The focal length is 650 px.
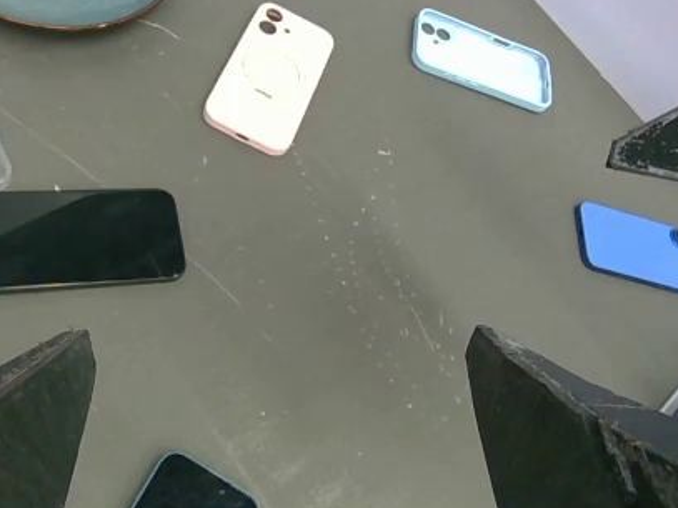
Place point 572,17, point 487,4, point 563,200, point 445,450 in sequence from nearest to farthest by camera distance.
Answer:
point 445,450
point 563,200
point 487,4
point 572,17

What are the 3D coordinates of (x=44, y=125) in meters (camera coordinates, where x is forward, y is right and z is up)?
(0.457, -0.216, 0.094)

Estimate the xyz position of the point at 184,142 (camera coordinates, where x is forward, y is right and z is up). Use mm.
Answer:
(498, -121, 87)

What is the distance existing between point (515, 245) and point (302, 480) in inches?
11.38

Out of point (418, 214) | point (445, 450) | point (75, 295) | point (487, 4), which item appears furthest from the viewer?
point (487, 4)

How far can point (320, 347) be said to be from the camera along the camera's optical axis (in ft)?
1.538

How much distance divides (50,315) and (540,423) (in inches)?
14.30

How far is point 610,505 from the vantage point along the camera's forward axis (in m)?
0.087

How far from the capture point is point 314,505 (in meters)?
0.418

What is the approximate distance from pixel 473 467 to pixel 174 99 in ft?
1.185

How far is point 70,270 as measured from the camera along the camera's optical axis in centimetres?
41.3

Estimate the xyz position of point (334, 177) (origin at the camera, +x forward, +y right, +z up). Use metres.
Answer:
(0.541, -0.005, 0.063)

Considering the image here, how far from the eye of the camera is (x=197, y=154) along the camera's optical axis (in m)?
0.499

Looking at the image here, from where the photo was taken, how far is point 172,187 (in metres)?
0.477

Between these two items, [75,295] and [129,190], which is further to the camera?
[129,190]

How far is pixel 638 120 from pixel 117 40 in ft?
1.831

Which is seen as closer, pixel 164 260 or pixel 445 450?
pixel 164 260

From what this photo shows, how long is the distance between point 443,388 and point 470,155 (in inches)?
9.06

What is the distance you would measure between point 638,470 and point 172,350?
375 mm

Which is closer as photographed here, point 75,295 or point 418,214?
point 75,295

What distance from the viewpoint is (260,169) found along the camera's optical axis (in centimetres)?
51.6

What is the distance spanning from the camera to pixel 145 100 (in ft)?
1.643

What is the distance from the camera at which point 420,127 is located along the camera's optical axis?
0.608m
